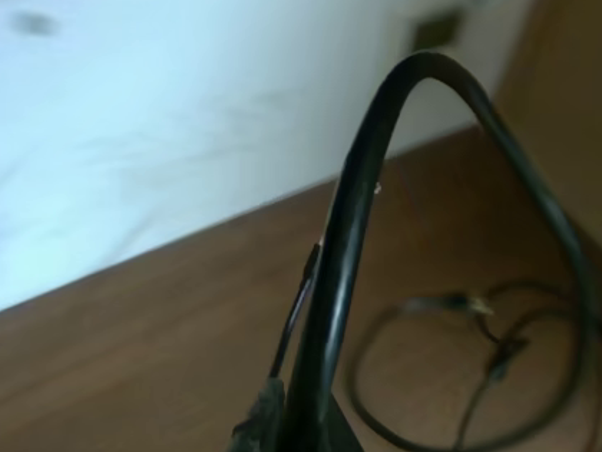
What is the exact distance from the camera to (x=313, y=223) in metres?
0.67

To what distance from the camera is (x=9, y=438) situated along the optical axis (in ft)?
1.62

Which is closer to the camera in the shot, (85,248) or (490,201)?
(85,248)

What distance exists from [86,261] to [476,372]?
499 mm

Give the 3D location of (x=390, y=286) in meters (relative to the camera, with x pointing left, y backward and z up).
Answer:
(-0.119, -0.616, -0.080)

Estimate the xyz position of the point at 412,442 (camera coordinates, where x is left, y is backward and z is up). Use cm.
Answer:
(-12.2, -50.5, -23.8)

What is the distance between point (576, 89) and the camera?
2.005 feet

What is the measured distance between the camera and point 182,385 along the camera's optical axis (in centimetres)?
53.3

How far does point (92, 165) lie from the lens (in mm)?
480

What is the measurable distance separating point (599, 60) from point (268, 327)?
52.2 cm

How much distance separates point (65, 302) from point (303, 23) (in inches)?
17.38

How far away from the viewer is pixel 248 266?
2.055ft

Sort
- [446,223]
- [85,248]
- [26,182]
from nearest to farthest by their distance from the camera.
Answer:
[26,182] < [85,248] < [446,223]

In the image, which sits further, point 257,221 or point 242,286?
point 257,221

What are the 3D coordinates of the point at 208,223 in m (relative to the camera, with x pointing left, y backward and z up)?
(0.128, -0.644, 0.004)

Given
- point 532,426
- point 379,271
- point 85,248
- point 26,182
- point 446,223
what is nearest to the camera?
point 26,182

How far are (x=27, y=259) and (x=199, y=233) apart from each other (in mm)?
213

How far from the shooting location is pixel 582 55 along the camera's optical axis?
0.58 meters

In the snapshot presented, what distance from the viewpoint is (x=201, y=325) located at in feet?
1.89

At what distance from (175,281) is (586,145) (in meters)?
0.58

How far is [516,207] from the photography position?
70.0 cm

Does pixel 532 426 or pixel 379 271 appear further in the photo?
pixel 379 271

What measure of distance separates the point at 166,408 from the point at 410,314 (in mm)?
313
